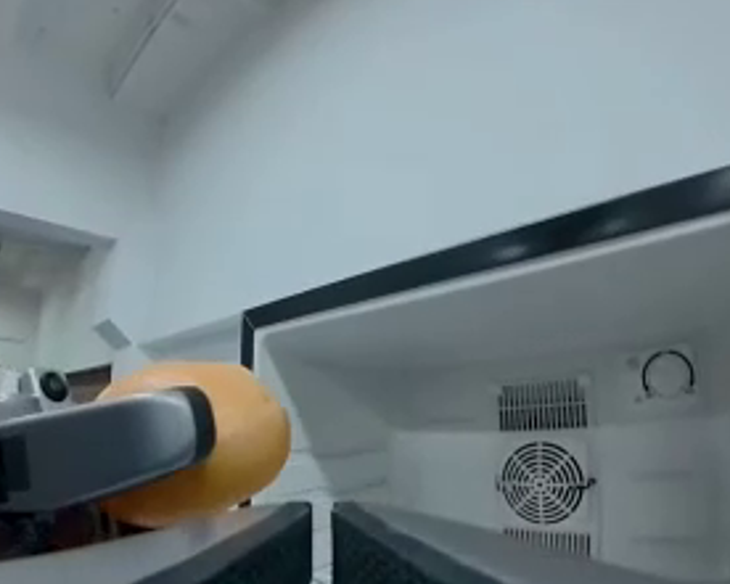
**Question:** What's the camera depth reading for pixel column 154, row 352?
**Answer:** 2.02 m

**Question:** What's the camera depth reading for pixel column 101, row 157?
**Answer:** 2.09 m

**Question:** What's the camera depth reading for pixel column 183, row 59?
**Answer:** 2.07 m

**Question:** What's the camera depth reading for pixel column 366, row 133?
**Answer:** 1.21 m

